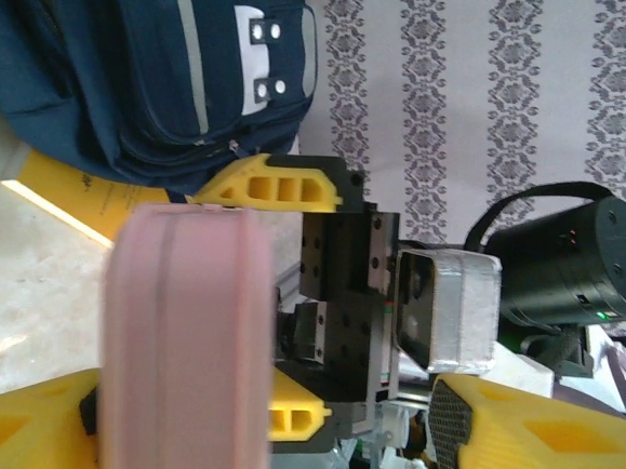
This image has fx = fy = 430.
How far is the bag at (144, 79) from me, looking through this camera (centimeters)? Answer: 29.6 cm
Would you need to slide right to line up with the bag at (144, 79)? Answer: no
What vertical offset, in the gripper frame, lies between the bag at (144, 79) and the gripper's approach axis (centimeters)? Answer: 4.1 cm up
